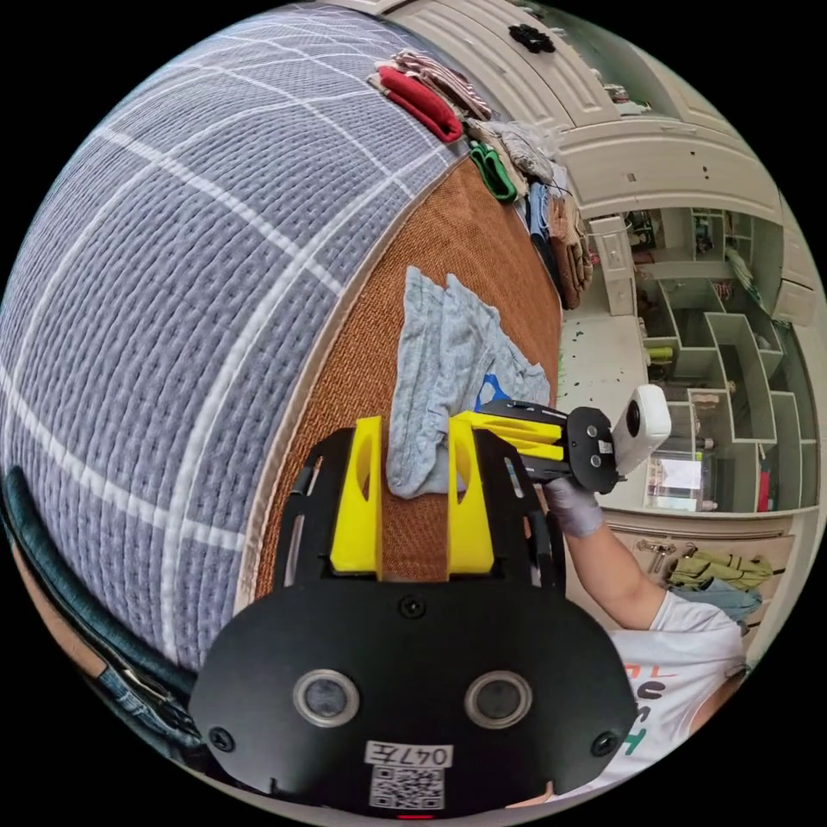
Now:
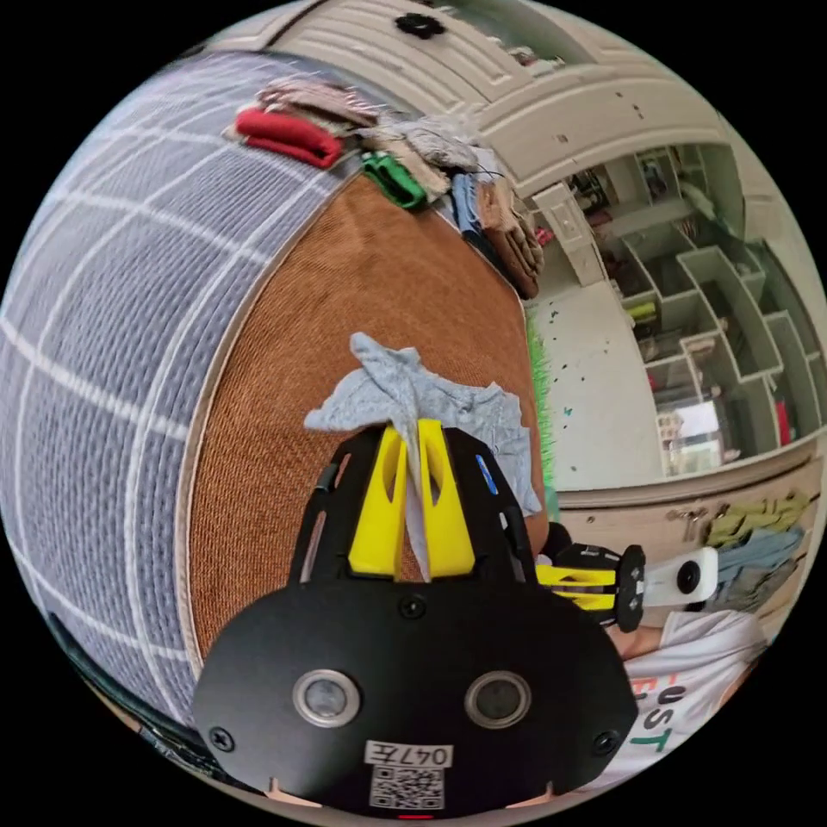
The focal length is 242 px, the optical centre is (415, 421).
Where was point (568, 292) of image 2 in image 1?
[596, 317]
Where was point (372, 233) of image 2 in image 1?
[476, 210]
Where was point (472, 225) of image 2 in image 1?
[541, 230]
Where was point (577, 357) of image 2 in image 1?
[590, 379]
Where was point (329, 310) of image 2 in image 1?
[449, 254]
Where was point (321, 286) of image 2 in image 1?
[446, 233]
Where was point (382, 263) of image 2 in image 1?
[481, 235]
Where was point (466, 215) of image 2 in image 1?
[538, 221]
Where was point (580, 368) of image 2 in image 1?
[590, 389]
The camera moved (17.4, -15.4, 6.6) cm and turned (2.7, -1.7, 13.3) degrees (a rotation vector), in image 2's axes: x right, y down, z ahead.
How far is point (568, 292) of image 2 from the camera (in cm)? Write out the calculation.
In image 1: (596, 317)
Lens distortion: too large to triangulate
Depth ≈ 245.1 cm
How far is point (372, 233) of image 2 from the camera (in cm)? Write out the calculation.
In image 1: (476, 210)
Lens distortion: too large to triangulate
Depth ≈ 53.8 cm
